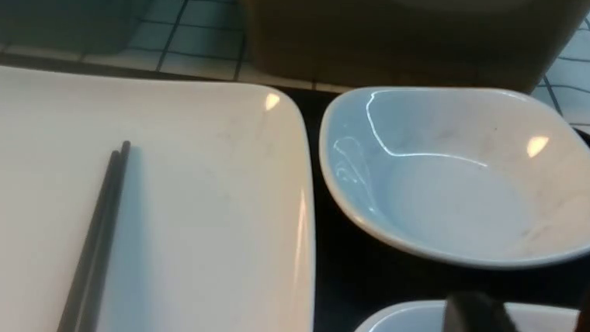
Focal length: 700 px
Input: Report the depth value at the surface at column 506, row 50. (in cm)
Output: Maybe 39.7 centimetres.
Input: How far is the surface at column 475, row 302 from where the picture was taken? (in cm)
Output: Its depth is about 10.4 centimetres.
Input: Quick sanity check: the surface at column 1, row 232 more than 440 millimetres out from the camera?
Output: no
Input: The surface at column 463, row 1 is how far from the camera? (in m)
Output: Maybe 0.371 metres.
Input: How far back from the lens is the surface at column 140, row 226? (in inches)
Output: Somewhere near 12.6 inches.
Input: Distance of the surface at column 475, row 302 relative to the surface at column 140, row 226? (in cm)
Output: The distance is about 23.7 centimetres.
